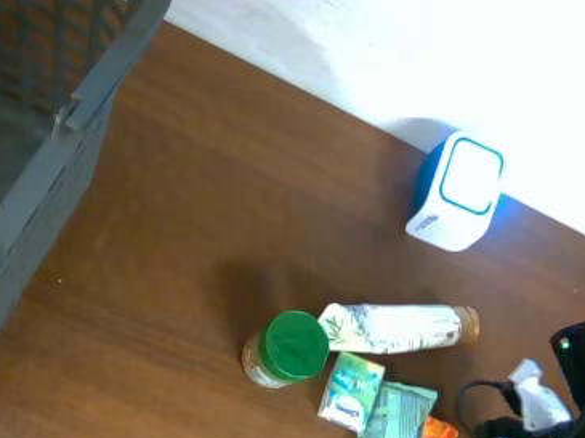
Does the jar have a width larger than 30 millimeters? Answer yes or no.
yes
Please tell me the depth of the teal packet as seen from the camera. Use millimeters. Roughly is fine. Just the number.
545
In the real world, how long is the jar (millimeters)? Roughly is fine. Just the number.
91
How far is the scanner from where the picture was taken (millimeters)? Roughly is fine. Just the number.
640
